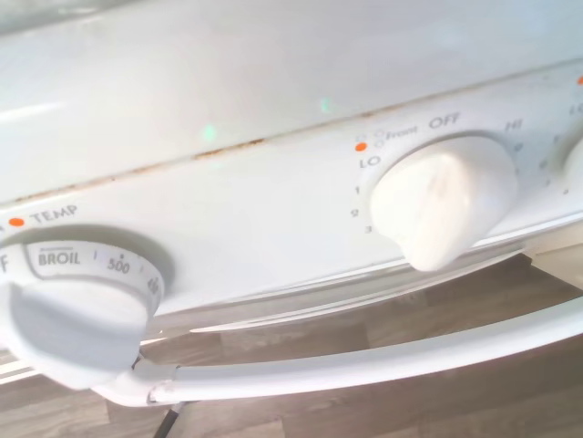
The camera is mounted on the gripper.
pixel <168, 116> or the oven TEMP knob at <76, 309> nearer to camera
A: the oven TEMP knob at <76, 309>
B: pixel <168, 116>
B: pixel <168, 116>

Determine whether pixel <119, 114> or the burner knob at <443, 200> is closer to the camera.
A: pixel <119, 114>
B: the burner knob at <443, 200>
A: pixel <119, 114>

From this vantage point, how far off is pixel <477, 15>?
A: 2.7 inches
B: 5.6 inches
B: 5.6 inches

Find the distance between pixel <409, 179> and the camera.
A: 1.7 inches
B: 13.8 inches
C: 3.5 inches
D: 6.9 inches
D: 6.9 inches

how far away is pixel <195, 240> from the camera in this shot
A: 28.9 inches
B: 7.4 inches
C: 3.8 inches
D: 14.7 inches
B: 7.4 inches

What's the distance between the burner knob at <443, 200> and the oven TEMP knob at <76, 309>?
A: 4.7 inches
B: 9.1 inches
A: 4.7 inches

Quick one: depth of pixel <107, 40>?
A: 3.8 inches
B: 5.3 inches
B: 5.3 inches

